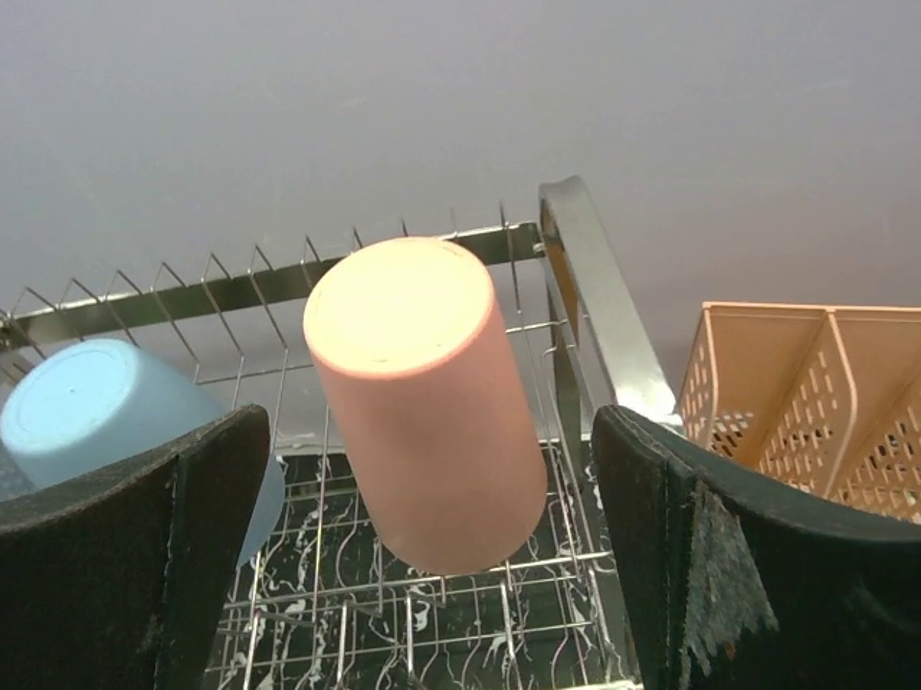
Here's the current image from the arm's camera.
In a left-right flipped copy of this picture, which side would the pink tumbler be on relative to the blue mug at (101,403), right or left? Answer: left
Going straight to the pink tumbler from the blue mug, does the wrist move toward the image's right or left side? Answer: right
